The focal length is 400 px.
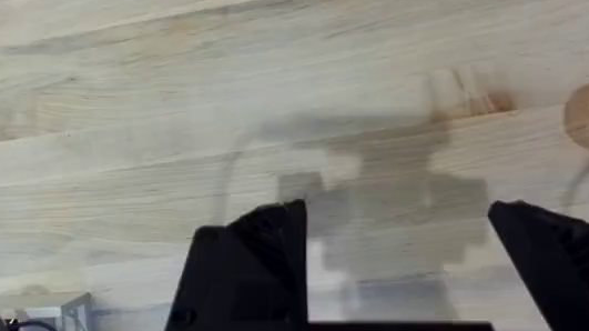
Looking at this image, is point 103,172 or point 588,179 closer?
point 588,179

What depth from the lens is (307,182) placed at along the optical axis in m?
0.38

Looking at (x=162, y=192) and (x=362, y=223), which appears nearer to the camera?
(x=362, y=223)

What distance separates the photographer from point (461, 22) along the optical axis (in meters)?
0.36

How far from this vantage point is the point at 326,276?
383 millimetres

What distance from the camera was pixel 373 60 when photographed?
1.227 ft

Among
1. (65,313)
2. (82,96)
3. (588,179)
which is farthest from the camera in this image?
(82,96)

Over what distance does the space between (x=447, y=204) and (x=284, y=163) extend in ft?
0.51

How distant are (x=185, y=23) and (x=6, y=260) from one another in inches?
12.04

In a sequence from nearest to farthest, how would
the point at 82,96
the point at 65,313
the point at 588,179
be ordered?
the point at 588,179
the point at 65,313
the point at 82,96

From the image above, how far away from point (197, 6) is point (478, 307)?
15.24 inches

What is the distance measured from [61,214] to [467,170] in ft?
1.31

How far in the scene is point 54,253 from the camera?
0.42 m

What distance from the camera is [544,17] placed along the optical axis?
0.35 meters

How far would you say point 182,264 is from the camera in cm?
40.1

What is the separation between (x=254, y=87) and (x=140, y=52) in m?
0.12

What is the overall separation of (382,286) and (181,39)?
304 mm

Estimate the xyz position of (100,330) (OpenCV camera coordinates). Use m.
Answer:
(-0.198, 0.169, 0.413)

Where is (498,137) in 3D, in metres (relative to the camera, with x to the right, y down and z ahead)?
(0.185, -0.026, 0.361)

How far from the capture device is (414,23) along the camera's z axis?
0.37 m

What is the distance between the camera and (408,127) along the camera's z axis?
0.37 meters

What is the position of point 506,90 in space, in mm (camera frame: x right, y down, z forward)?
(190, -67, 359)
